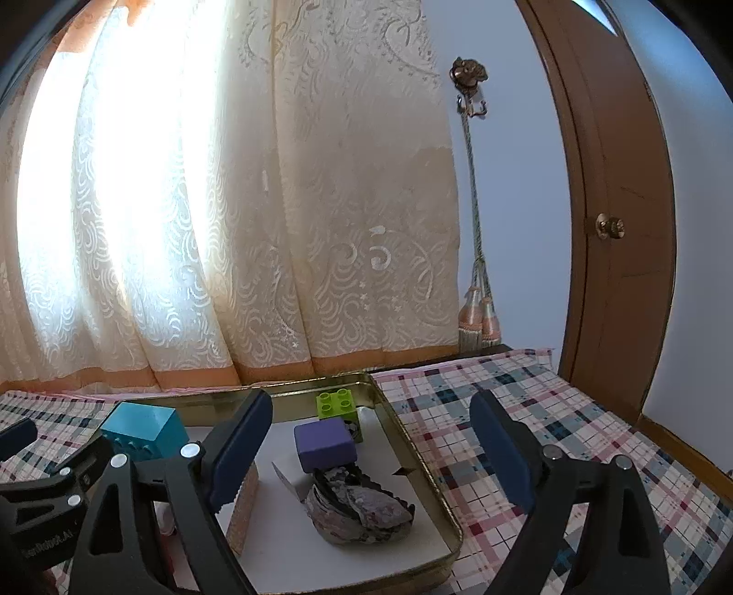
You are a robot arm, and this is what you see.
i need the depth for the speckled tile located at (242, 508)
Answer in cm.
It's about 14.3 cm away.
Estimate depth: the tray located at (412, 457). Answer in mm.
Close to 172 mm.
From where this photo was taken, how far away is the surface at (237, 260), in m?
Its depth is about 0.297 m.
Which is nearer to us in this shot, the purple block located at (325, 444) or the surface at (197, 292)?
The purple block located at (325, 444) is the nearer one.
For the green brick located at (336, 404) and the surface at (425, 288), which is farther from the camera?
Farther: the surface at (425, 288)
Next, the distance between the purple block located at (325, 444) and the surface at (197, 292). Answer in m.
Straight line: 0.239 m.
